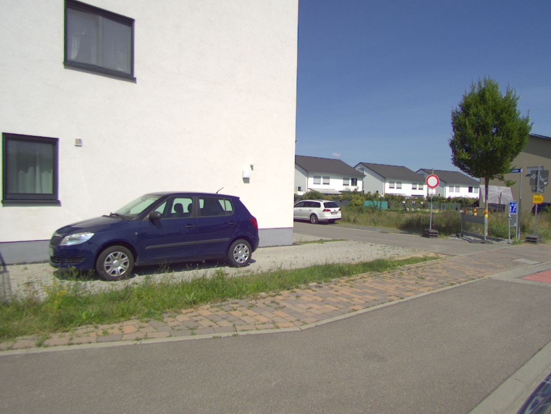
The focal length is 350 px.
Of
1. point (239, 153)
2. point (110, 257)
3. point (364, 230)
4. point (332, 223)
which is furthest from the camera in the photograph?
point (332, 223)

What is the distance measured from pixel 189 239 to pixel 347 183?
59871 mm

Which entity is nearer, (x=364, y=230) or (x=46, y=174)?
(x=46, y=174)

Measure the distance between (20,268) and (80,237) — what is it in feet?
5.98

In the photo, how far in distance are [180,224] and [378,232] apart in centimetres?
1255

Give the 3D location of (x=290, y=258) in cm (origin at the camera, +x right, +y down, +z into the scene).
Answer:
(35, 119, 847)

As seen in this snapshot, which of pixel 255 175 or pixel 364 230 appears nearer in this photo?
pixel 255 175

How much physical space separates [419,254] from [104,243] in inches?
320

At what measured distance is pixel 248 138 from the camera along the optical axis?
10306 millimetres

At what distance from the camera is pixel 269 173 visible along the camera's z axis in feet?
35.6

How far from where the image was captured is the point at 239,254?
23.8 feet

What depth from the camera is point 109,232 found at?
18.7 ft

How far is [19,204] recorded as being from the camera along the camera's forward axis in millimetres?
6927

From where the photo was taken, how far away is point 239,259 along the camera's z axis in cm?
724

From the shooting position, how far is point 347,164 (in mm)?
68897

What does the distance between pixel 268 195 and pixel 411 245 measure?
5.15 m

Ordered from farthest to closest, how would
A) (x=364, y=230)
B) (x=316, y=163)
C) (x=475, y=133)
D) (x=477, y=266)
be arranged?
(x=316, y=163) > (x=364, y=230) > (x=475, y=133) > (x=477, y=266)

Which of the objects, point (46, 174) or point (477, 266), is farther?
point (477, 266)

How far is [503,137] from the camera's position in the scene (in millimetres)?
13645

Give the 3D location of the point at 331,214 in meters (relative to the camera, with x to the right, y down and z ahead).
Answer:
(3.37, 0.42, 21.52)

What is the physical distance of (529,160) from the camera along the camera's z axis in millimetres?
38776

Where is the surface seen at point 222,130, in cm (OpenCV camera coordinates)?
(-148, -204, 976)

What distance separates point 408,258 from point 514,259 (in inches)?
132
